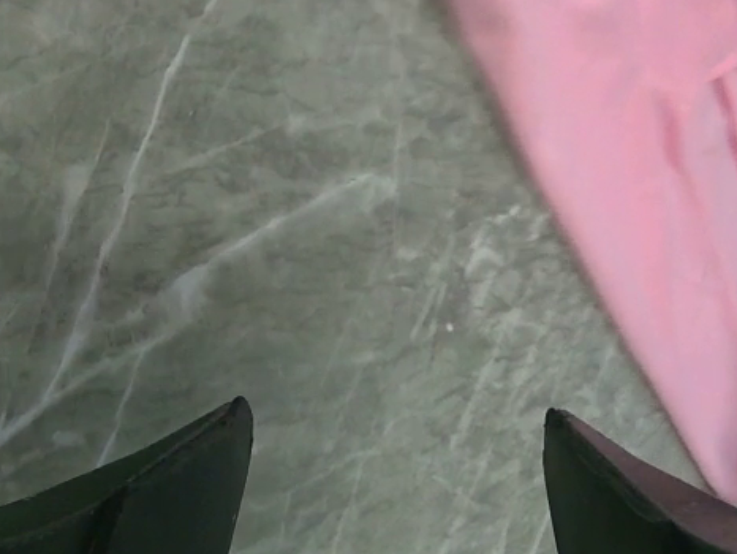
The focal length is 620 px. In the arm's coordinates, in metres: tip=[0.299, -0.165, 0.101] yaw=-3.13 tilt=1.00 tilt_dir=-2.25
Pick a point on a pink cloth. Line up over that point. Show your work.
Pink cloth: pixel (634, 76)
Where the gripper would land: (227, 366)
Error right in the picture ≈ 0.236 m
Error up in the picture ≈ 0.132 m
Picture right, in the arm's axes = (cos(yaw), sin(yaw)) = (cos(-3.13), sin(-3.13)) = (-1.000, -0.012)
Picture up, in the arm's axes = (-sin(yaw), cos(yaw)) = (0.012, -1.000)
Move = error right × picture right + error up × picture up = 0.236 × (-1.000, -0.012) + 0.132 × (0.012, -1.000) = (-0.234, -0.135) m
Target = tip + move = (0.299, -0.165) + (-0.234, -0.135) = (0.065, -0.300) m
Length of the move = √((-0.234)² + (-0.135)²) = 0.270 m
Already lined up (within 0.02 m)? 0.270 ≥ 0.02, so no
